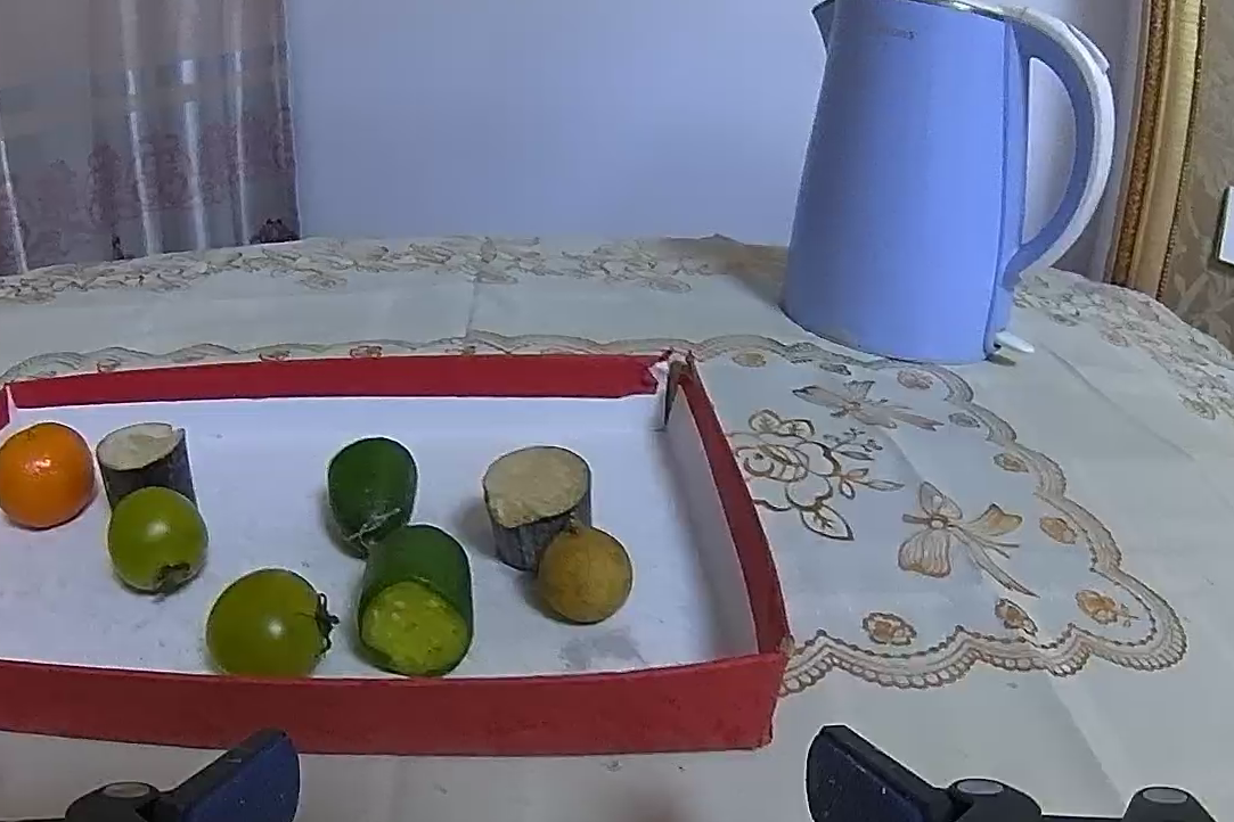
how wide would u say the cut brown stub near (539, 488) is
=> Roughly 1.3 inches
Need depth of the cut brown stub near (539, 488) from the camera.
=> Roughly 10.7 inches
Measure how far the blue kettle near (913, 252) and the dark green fruit near (375, 473) are from each other.
=> Roughly 13.8 inches
